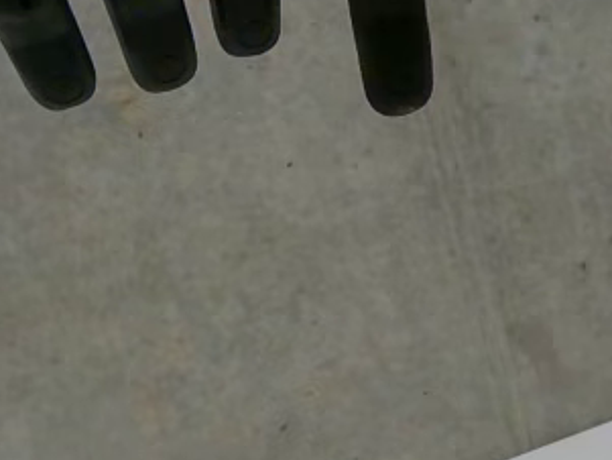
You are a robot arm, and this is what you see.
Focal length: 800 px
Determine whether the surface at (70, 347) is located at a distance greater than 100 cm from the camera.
No
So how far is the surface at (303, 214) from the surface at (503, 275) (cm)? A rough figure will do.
Around 19 cm
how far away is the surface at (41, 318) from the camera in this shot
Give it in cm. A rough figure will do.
Around 67 cm
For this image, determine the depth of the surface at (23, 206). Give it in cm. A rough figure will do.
Around 67 cm
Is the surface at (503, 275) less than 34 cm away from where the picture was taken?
No
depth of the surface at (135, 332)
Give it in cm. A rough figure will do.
Around 68 cm
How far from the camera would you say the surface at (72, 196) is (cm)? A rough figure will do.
Around 67 cm
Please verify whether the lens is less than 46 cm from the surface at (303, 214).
No
